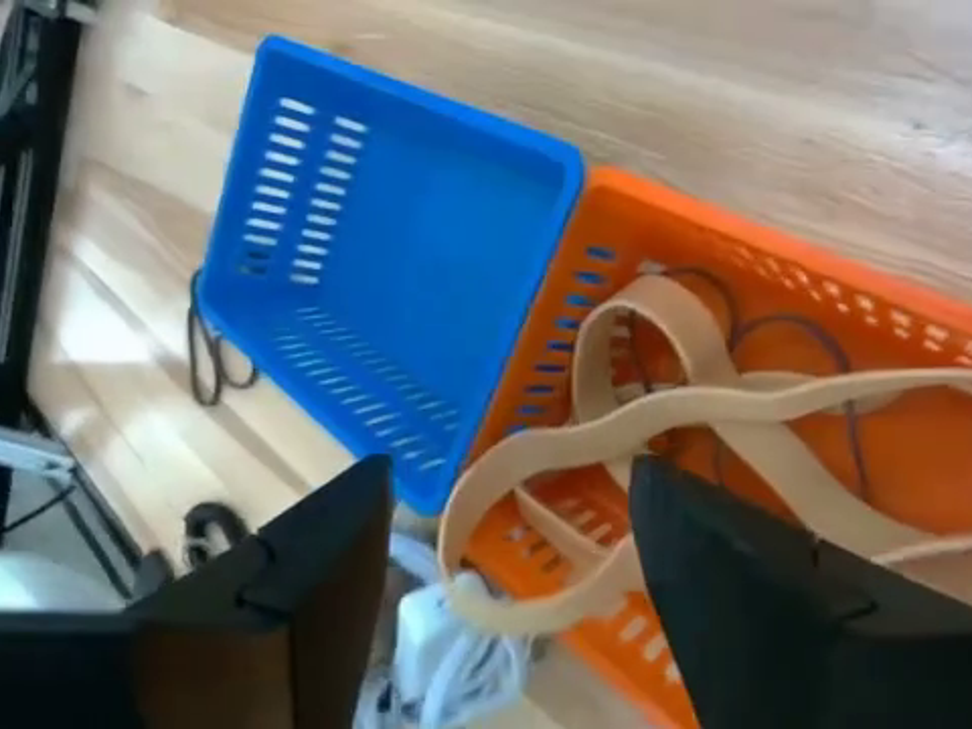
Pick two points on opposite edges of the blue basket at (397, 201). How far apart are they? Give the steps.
Actual size: about 11.2 cm
Edges: (298, 402), (430, 93)
Size in pixels = sqrt((430 - 298)^2 + (402 - 93)^2) = 336 px
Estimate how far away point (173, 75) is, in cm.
39.3
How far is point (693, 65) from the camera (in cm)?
20.3
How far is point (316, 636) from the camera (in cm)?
6.7
